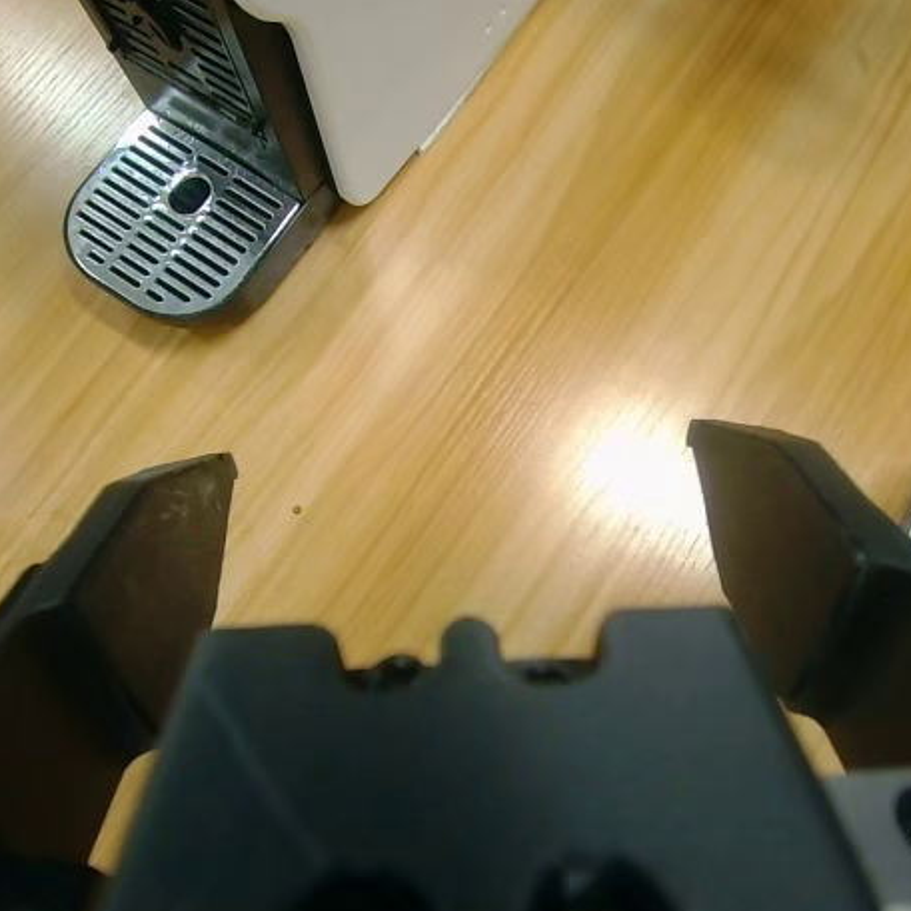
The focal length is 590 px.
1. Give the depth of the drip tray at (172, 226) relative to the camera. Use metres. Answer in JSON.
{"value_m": 0.246}
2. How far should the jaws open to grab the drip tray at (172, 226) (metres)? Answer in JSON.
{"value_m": 0.090}
